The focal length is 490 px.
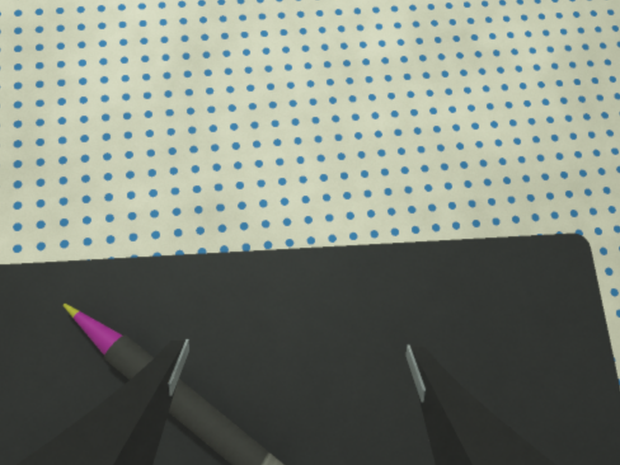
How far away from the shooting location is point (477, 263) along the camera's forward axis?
26.3 centimetres

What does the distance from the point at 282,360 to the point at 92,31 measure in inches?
8.37

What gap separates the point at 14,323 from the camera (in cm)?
23.3

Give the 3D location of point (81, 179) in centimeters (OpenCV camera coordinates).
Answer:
(-12.0, -2.8, 25.4)

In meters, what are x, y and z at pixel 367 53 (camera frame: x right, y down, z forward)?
(0.034, -0.105, 0.289)

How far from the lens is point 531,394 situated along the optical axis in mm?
249

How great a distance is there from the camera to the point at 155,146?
263 mm

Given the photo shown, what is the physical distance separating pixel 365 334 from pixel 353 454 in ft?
0.188

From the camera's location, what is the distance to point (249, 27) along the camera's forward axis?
28.6cm

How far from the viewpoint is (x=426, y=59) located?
29.2cm

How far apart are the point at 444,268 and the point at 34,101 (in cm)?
23.9

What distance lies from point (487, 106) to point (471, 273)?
0.101 meters

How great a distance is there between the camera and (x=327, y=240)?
259 millimetres

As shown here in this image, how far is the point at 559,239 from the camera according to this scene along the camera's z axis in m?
0.271
